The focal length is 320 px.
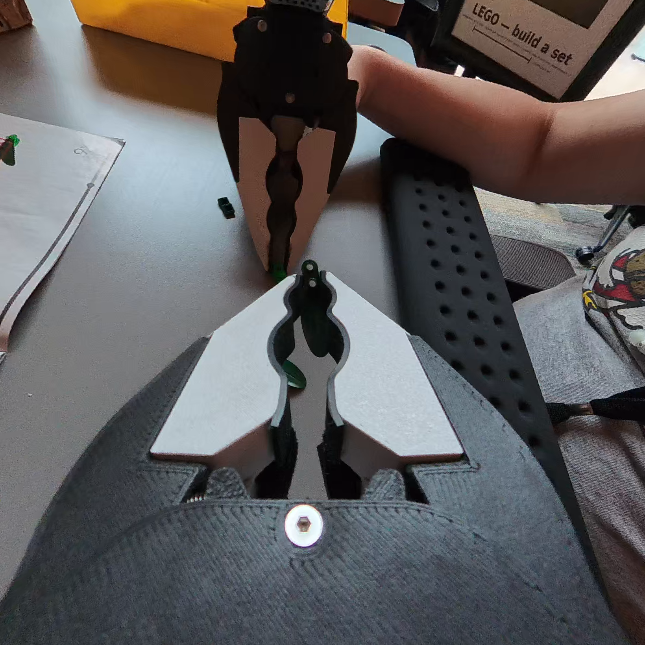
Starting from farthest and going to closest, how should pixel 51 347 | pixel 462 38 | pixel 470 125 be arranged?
pixel 462 38 → pixel 470 125 → pixel 51 347

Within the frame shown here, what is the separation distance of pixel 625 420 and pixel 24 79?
553 mm

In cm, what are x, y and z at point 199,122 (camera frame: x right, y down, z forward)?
(-12.1, -19.7, 29.5)

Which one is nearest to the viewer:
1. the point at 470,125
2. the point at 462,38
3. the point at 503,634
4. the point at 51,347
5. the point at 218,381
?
the point at 503,634

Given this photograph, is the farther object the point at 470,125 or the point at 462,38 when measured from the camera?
the point at 462,38

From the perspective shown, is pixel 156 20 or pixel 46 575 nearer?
pixel 46 575

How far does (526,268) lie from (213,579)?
54.0cm

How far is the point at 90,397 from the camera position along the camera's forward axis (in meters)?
0.17

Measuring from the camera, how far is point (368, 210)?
29.7 cm

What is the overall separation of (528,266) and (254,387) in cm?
51.7

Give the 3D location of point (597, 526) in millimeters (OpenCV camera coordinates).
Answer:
(189, 139, 233)

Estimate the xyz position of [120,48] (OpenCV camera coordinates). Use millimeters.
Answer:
(-216, -292, 314)

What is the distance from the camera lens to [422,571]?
0.05 m

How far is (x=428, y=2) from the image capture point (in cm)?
65.4

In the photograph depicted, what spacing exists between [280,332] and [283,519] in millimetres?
55

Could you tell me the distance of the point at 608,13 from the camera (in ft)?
1.12

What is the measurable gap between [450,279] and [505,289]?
2.05 inches

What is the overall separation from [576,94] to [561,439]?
43.1 centimetres

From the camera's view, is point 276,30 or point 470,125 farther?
point 470,125

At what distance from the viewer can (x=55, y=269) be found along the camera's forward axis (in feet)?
0.65

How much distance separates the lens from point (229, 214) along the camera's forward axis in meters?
0.25

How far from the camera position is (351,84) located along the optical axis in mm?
202

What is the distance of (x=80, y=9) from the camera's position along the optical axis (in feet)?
0.99
